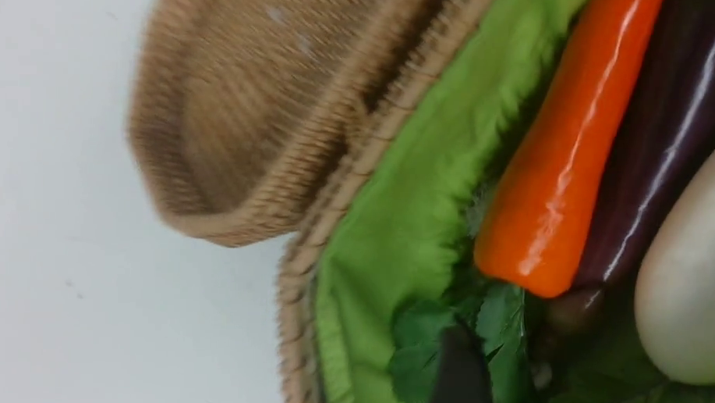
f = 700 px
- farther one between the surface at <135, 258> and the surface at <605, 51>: the surface at <135, 258>
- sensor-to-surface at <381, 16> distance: 24.0 cm
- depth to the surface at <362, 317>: 26.4 cm
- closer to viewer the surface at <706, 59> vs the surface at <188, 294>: the surface at <706, 59>
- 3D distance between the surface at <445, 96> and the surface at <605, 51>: 7.3 cm
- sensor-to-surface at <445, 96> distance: 22.0 cm
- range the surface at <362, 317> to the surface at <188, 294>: 18.5 cm
